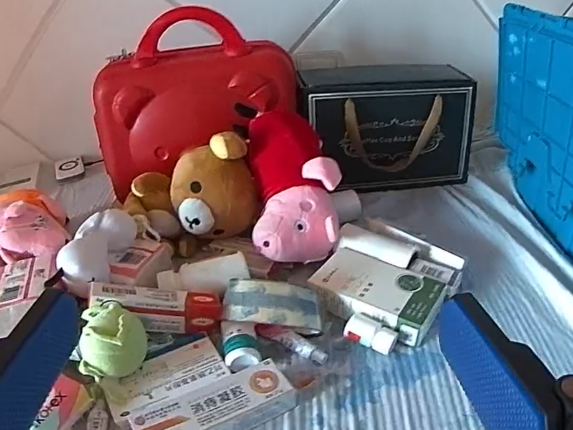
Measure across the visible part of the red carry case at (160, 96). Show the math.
True size: about 27.7 cm
Edge pixels: (96, 130), (268, 41)
Size in the image = sqrt((268 - 96)^2 + (130 - 41)^2) = 194 px
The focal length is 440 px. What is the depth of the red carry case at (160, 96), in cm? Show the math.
Depth = focal length * true size / size in the image = 440 * 27.7 / 194 = 62.8 cm
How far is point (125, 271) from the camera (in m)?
0.478
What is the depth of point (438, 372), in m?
0.371
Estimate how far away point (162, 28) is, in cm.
58.0
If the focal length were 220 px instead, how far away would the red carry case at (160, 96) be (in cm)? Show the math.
Depth = focal length * true size / size in the image = 220 * 27.7 / 194 = 31.4 cm
